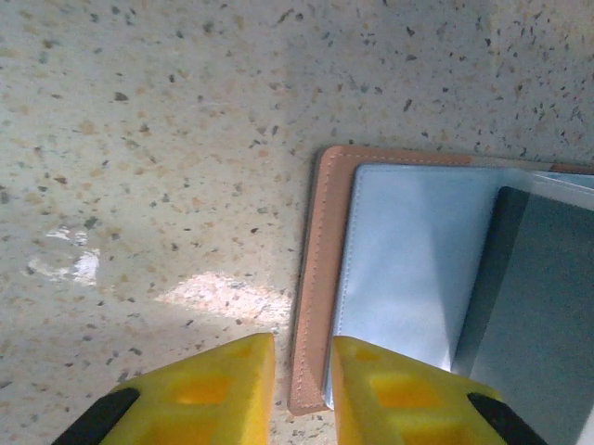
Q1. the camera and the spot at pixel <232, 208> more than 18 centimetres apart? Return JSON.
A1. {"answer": false}

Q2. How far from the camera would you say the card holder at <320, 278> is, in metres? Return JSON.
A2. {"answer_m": 0.124}

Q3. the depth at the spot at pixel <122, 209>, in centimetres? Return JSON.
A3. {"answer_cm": 10.1}

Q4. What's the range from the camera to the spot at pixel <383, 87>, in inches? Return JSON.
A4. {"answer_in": 4.5}

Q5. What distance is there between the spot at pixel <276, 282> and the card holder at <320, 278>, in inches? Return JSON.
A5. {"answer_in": 0.6}

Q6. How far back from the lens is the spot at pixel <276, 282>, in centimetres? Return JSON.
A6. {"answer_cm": 12.5}

